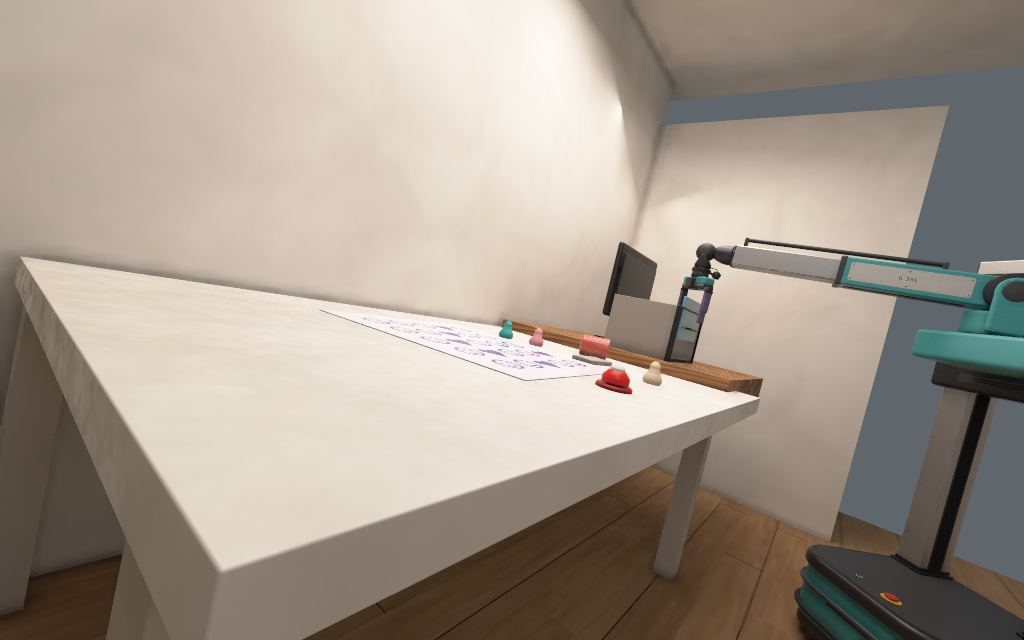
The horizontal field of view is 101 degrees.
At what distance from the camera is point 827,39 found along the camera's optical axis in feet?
7.511

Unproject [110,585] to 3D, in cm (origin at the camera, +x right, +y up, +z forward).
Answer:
(-93.2, -61.6, 99.1)

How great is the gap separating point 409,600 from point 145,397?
1.091m

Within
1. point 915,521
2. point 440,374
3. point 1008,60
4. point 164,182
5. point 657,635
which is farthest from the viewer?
point 1008,60

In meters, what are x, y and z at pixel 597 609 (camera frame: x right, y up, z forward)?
(0.260, -0.881, 1.300)

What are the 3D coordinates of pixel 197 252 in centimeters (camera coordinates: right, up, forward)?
(-79.3, 17.0, 107.8)

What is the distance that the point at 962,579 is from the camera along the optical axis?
85.18 inches

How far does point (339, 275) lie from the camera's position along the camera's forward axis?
1.386 m

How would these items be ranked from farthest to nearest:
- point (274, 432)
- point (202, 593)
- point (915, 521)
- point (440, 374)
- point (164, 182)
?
point (915, 521) → point (164, 182) → point (440, 374) → point (274, 432) → point (202, 593)

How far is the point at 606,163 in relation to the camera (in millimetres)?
2548

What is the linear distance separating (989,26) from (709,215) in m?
1.402

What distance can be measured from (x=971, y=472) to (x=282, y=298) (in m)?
2.263

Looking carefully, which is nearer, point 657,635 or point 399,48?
point 657,635

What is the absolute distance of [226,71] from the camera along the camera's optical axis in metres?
1.047

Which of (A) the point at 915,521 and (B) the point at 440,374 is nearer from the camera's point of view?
(B) the point at 440,374

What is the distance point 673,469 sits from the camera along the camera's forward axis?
2.731 metres

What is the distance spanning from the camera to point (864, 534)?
2.479 metres

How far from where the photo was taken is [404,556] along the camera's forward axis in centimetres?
25.9

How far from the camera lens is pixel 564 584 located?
1.383 meters

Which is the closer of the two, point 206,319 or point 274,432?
point 274,432

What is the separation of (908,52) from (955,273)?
1.775m

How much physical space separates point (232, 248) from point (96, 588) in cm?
84.4

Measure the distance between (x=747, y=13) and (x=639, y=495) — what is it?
2.602m
